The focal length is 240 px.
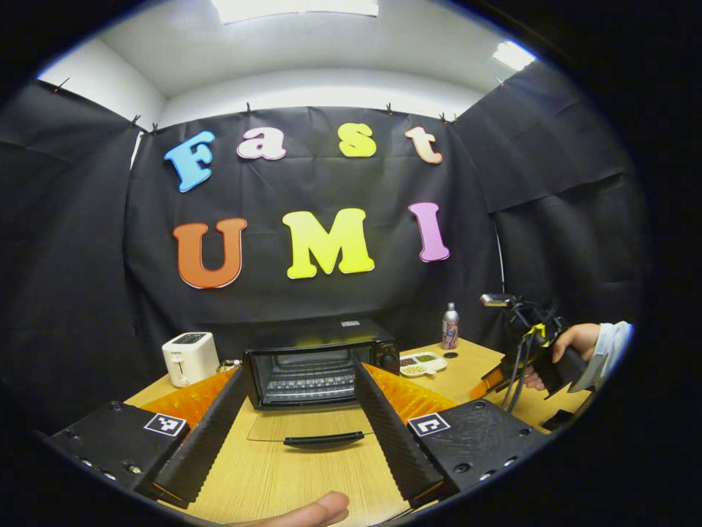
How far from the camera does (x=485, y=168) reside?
0.965 metres

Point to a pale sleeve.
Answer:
[599,348]

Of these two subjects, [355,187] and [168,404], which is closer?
[168,404]

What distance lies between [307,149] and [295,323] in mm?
831

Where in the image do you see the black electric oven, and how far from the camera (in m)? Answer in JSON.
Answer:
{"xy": [317, 362], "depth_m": 0.615}

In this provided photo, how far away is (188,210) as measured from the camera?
0.766m

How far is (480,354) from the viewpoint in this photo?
0.618 metres

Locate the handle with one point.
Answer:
(324, 440)

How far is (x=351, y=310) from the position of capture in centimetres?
84.3

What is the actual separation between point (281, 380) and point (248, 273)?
0.463 meters

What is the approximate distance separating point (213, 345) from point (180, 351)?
0.163 metres

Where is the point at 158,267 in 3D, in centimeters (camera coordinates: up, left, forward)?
(-1.3, 73.1, 67.4)

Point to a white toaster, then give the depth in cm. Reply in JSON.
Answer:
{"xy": [189, 356], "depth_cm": 44.8}

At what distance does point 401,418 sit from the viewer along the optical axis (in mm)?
78

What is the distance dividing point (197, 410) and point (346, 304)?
78.3 centimetres

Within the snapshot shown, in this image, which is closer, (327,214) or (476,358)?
(476,358)

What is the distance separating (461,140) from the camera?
3.491ft

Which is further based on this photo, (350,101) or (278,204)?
(350,101)

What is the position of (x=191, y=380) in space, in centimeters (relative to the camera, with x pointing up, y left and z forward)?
(-36.0, 40.4, 44.1)

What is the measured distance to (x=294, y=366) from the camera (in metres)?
0.592

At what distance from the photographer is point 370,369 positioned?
0.438ft
